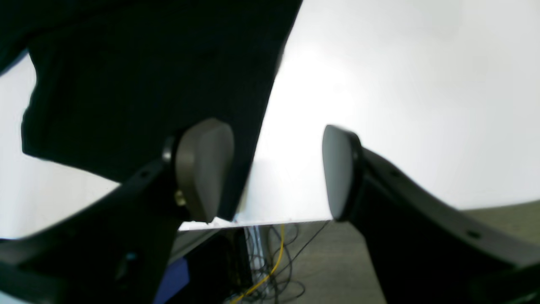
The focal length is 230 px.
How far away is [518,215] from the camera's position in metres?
0.71

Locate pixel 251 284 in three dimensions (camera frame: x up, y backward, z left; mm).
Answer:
(-501, -876, 73)

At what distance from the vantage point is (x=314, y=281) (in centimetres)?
85.9

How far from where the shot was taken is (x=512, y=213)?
71.8 centimetres

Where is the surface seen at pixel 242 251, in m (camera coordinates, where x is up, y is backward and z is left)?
(-0.380, -0.886, 0.108)

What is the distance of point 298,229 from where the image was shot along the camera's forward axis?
870 mm

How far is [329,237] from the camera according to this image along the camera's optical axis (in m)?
0.84

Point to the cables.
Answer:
(265, 267)

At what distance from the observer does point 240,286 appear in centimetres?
88.8

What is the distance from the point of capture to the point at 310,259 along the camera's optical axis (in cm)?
86.1

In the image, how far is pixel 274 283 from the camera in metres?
0.89
